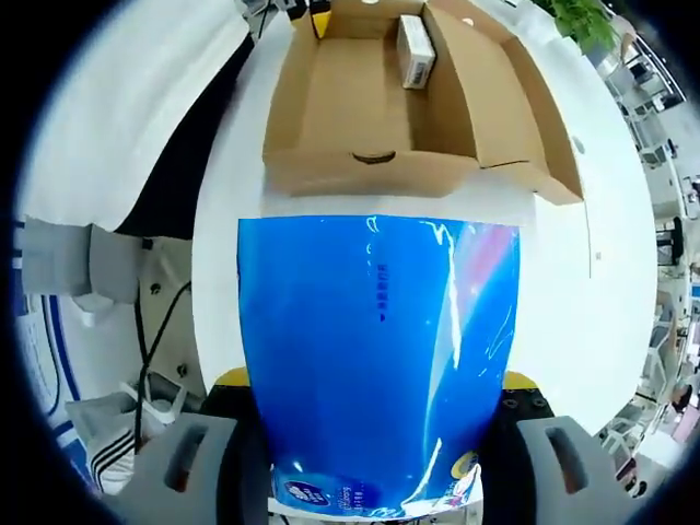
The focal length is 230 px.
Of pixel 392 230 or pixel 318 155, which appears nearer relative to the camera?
pixel 392 230

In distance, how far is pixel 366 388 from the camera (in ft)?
0.194

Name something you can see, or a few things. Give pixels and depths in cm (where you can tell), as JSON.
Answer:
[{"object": "soft blue plastic-wrapped pack", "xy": [376, 328], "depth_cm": 6.0}, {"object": "white carton", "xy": [416, 49]}, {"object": "box", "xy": [350, 108], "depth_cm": 22.1}]

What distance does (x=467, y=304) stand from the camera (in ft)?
0.200

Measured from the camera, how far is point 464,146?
154mm

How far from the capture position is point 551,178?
0.428 feet

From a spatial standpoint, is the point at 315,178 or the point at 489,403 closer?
the point at 489,403

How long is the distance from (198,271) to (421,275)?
259 mm

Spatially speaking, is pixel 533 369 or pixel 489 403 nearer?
pixel 489 403

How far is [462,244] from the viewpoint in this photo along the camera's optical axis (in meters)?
0.062

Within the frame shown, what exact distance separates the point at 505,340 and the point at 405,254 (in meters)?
0.044

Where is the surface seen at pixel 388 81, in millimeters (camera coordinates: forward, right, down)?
(224, 27, -238)

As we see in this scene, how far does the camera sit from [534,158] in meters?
0.182

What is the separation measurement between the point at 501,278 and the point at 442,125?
197 millimetres

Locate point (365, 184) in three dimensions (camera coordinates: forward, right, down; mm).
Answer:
(187, -2, -71)

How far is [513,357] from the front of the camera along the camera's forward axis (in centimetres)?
23.2

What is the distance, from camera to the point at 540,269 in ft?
0.774

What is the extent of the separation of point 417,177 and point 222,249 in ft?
0.685
